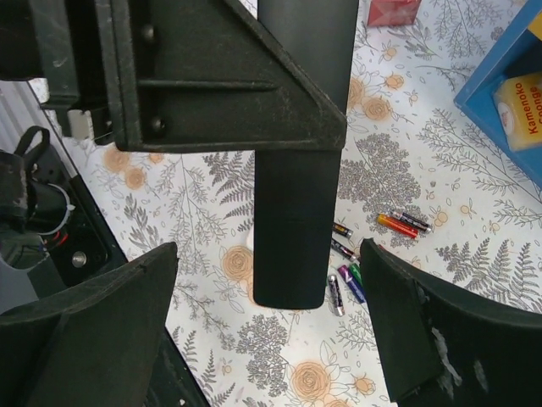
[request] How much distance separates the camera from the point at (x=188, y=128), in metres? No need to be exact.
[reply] Roughly 0.13 metres.
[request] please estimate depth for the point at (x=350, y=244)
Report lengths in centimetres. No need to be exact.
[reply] About 36 centimetres from the camera.
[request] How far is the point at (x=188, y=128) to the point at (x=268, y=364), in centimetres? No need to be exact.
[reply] Roughly 31 centimetres in a straight line.
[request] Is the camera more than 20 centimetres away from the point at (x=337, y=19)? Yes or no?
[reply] no
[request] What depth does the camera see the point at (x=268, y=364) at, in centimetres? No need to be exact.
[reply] I'd estimate 36 centimetres.
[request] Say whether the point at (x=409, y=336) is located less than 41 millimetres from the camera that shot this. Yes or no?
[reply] no
